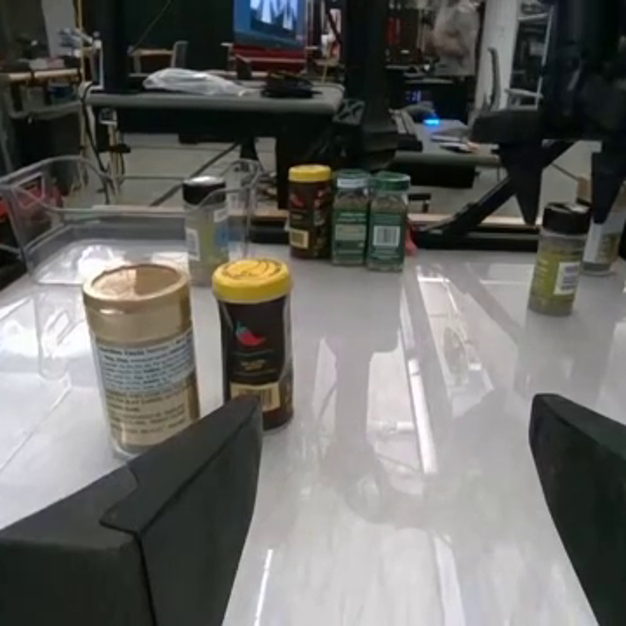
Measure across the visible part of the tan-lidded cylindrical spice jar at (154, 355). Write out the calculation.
True size ≈ 5.5 cm
Edges: (96, 364), (194, 350)
Apparent size = √((194 − 96)² + (364 − 350)²) = 99 px
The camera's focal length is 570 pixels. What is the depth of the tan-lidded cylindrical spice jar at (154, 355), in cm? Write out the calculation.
Depth = focal length × true size / apparent size = 570 × 5.5 / 99 = 31.7 cm
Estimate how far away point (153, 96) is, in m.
1.061
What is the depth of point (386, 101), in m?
0.697
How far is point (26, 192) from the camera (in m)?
0.609
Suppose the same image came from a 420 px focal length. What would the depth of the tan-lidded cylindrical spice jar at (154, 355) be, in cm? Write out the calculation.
Depth = focal length × true size / apparent size = 420 × 5.5 / 99 = 23.3 cm
